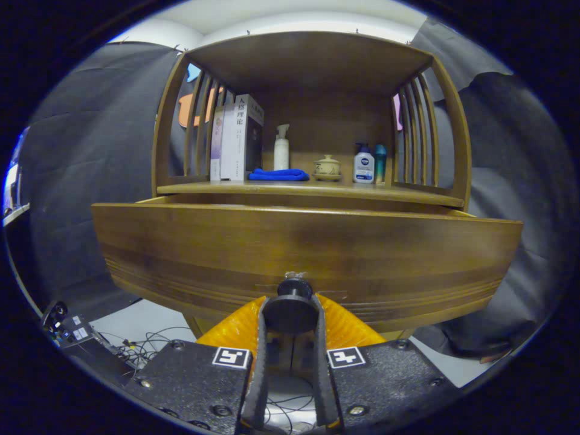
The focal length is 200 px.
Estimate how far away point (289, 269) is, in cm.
14.4
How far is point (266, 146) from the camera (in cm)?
64.3
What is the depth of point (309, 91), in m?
0.550
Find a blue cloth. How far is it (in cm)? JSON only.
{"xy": [287, 174], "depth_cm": 50.8}
